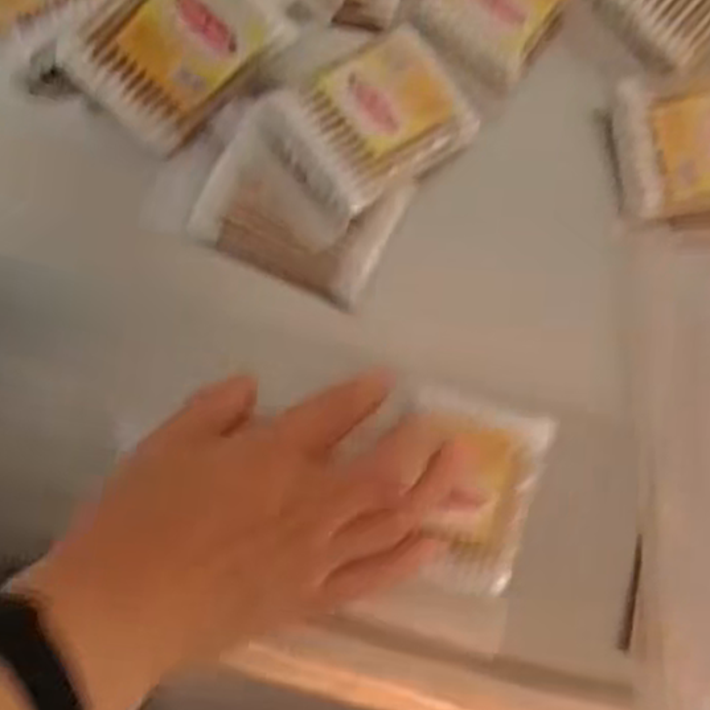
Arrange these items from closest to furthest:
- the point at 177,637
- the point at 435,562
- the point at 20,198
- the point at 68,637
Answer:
the point at 68,637
the point at 177,637
the point at 435,562
the point at 20,198

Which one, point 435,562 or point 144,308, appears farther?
point 144,308

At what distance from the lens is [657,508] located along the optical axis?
41.1 centimetres

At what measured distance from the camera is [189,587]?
1.095ft

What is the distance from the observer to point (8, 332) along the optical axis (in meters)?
0.676

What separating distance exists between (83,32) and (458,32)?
148mm

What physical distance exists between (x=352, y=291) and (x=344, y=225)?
2.9 cm

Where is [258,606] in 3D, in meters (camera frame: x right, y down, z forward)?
(-0.034, 0.088, 0.356)

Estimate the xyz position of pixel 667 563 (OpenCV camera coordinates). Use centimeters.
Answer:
(12.7, 8.5, 40.8)

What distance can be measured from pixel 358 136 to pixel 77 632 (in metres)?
0.212

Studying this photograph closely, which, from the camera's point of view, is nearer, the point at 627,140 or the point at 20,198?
the point at 627,140

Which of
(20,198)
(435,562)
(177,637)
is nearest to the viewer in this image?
(177,637)

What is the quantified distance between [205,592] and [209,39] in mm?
204

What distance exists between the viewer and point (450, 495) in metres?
0.391

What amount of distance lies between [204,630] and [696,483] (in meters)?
0.205

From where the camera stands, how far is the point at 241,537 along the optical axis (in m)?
0.347

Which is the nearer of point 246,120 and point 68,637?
point 68,637

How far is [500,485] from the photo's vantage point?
397 millimetres

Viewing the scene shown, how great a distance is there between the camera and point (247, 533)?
0.348 m

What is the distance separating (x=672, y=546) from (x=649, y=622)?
3.2 cm

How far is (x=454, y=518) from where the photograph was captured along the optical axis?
0.391 m

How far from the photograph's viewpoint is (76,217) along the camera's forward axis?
0.698 metres

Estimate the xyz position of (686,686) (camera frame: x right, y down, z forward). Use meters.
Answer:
(0.133, 0.133, 0.400)
